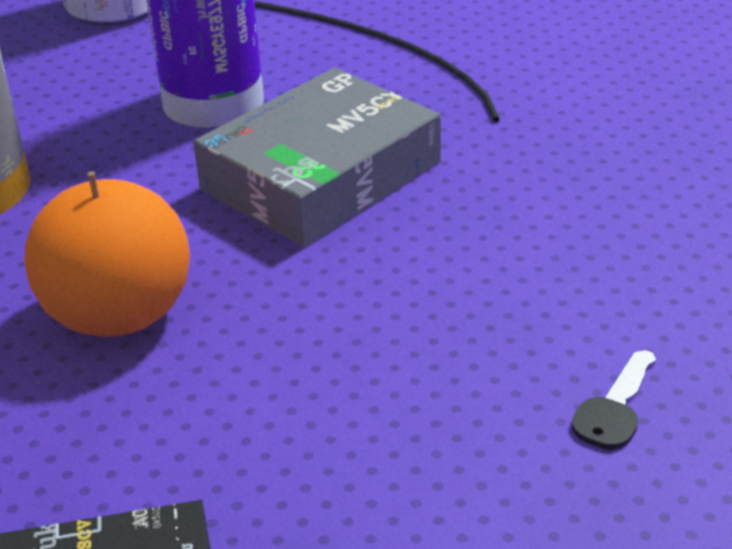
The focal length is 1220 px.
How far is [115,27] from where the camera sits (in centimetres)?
68.1

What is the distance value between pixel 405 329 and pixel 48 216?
0.453 ft

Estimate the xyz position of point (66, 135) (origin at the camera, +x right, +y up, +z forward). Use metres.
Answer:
(-0.143, 0.066, 0.592)

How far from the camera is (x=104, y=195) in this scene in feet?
1.479

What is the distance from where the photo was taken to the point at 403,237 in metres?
0.519

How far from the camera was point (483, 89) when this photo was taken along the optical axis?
2.001 feet

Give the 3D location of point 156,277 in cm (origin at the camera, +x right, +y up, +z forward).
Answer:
(-7.6, -0.1, 44.8)

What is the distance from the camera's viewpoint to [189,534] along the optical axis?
1.129ft

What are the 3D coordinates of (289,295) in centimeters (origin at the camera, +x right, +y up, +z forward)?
(-3.0, -0.9, 49.0)

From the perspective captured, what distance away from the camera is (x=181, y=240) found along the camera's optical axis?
460mm

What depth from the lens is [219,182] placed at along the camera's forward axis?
0.537 meters

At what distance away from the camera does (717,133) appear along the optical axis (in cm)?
57.6

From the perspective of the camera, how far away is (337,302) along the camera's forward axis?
0.486m
